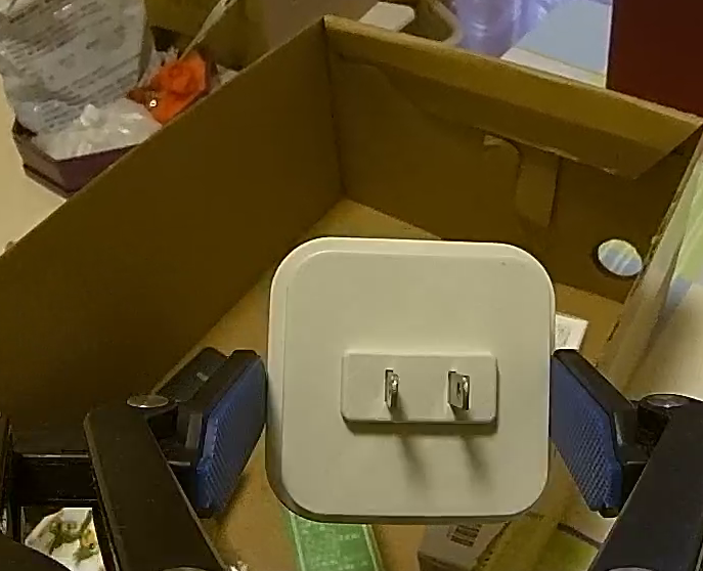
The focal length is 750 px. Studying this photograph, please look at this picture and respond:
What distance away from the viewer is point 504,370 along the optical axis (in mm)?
136

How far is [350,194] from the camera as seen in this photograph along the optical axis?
0.47 m

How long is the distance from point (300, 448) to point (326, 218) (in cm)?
34.0

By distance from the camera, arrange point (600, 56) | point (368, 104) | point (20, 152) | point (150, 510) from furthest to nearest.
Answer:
point (20, 152) > point (600, 56) > point (368, 104) > point (150, 510)

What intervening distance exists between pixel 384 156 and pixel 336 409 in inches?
12.30

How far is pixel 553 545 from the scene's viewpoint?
12.35 inches

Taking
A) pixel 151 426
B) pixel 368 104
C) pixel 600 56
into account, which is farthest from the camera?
pixel 600 56

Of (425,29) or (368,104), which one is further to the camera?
(425,29)

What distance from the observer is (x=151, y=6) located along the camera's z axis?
1136 millimetres

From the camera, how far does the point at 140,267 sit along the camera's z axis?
349mm

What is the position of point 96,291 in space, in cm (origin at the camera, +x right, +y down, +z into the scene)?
(-11.4, 0.5, 33.0)

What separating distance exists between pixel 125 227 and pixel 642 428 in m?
0.28

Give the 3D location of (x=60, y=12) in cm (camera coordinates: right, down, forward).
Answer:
(-41.5, -36.9, 97.1)

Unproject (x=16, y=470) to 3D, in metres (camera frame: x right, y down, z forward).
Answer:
(-0.042, 0.024, 0.089)

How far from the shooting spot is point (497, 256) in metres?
0.14

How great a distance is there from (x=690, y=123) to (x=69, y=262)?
272 mm

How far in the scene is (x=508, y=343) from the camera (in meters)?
0.14

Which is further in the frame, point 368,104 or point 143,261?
point 368,104

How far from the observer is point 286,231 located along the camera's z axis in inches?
17.32

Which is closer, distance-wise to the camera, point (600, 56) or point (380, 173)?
point (380, 173)

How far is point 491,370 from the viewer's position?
0.435 ft

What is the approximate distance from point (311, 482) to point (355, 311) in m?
0.03

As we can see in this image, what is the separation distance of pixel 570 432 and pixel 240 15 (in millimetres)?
1068
